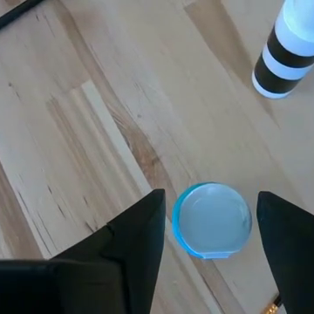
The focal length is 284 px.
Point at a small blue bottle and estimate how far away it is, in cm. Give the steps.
Pixel: (211, 219)
Opposite edges: (211, 182), (211, 258)
Apparent span = 258 - 182 = 76 px
Real span ≈ 2.8 cm
Depth = focal length · real span / apparent span = 284 · 2.8 / 76 = 10.5 cm
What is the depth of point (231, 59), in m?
0.223
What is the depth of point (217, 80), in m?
0.219
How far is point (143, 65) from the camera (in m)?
0.222
